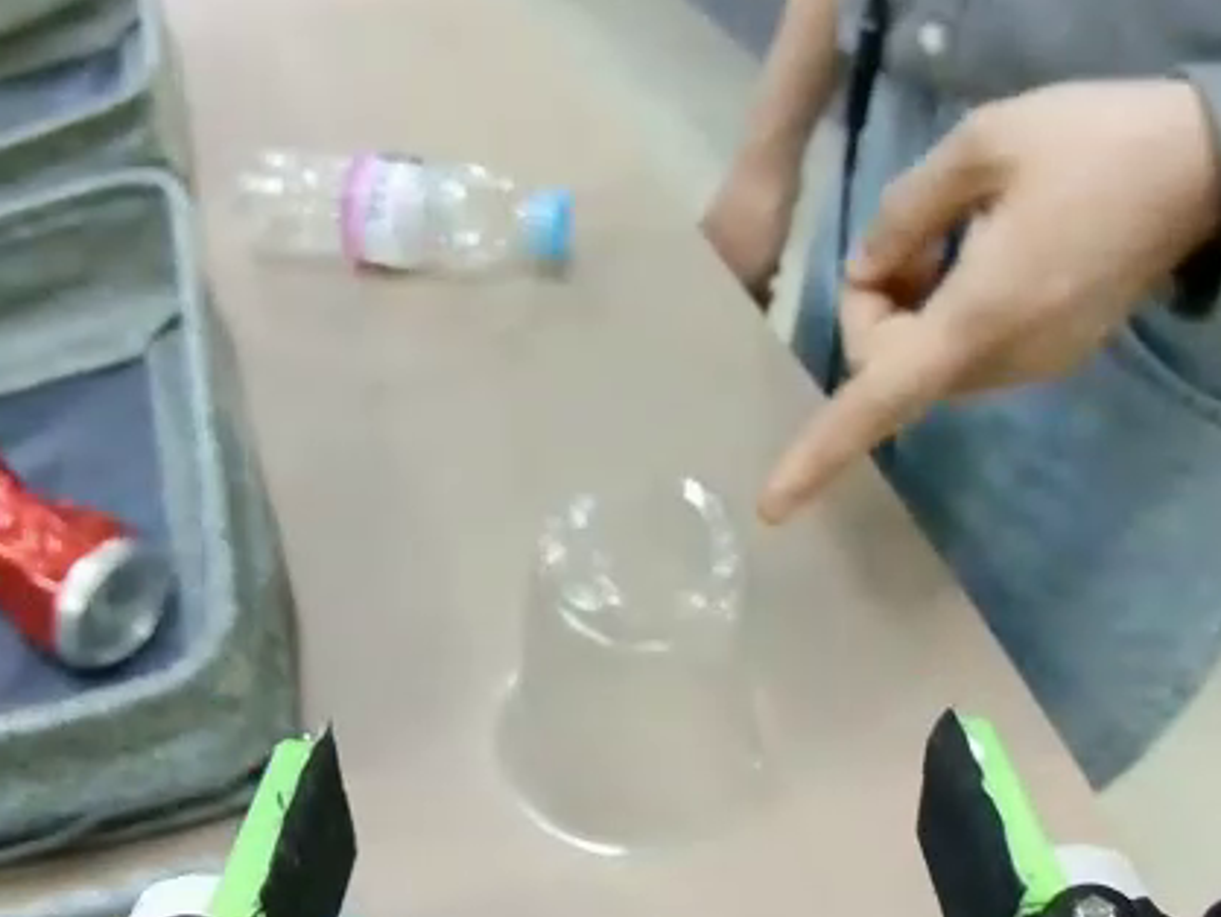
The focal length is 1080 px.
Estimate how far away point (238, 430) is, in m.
0.411
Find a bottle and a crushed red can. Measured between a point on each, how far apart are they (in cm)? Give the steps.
Bottle: at (372, 211), depth ≈ 50.7 cm
Crushed red can: at (68, 576), depth ≈ 33.8 cm
Offset in the image plane ≈ 17.8 cm
Depth offset = 50.7 - 33.8 = 16.9 cm
Straight-line distance = √(offset in the image plane² + depth offset²) = √(17.8² + 16.9²) = 24.5 cm
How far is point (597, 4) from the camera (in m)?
2.769
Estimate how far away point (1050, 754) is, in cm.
34.6
